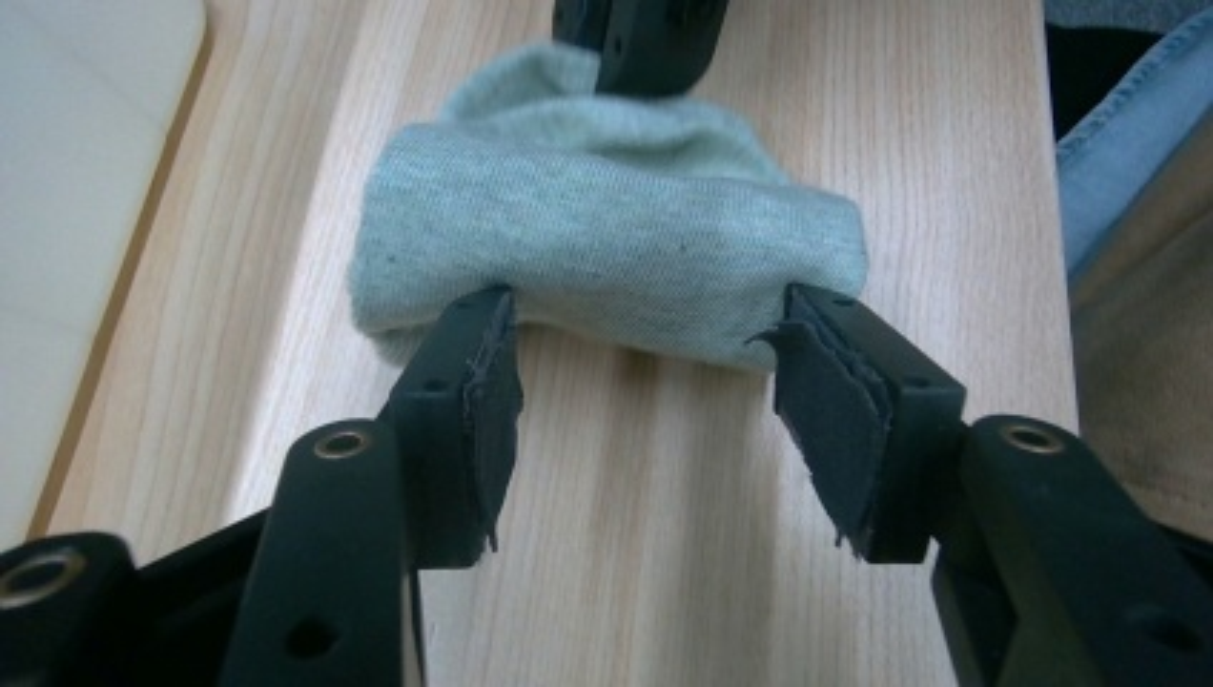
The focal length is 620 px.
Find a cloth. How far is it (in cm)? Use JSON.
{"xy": [616, 204], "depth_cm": 10.3}
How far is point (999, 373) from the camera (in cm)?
12.7
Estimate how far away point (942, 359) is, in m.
0.13
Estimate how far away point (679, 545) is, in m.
0.12
